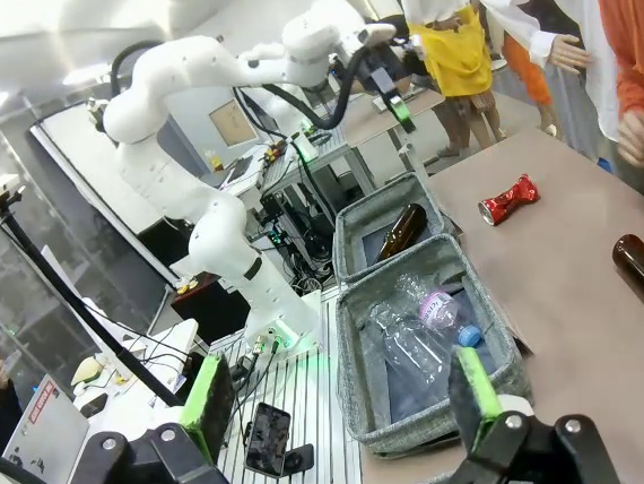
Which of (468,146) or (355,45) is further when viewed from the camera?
(468,146)

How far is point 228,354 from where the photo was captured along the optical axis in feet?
3.616

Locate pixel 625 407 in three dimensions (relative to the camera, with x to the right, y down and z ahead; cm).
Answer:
(34.3, 18.4, 34.7)

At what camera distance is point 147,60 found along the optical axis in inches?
26.98

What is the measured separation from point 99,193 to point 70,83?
1.349 m

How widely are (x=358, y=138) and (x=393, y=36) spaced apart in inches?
56.02

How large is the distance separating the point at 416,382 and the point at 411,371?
0.024 metres

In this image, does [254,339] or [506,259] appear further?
[254,339]

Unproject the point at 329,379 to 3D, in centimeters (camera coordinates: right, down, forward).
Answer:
(1.6, 30.2, 87.2)

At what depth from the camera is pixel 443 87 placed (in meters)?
2.179

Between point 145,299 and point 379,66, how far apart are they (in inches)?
155.33

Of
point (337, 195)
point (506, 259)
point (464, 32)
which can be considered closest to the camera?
point (506, 259)

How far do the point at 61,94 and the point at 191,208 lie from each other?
3.969 meters

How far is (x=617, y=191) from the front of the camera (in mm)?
609

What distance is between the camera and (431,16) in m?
1.987

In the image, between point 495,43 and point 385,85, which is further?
point 495,43

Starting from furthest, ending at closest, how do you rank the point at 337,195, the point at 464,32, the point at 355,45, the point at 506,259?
1. the point at 337,195
2. the point at 464,32
3. the point at 355,45
4. the point at 506,259

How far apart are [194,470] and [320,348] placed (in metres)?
0.916

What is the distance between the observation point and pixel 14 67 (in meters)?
2.365

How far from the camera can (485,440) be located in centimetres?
8.8

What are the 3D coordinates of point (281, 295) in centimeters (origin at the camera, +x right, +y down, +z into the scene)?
(-9.8, 13.0, 99.2)

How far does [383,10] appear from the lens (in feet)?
15.802

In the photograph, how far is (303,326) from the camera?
1.018m
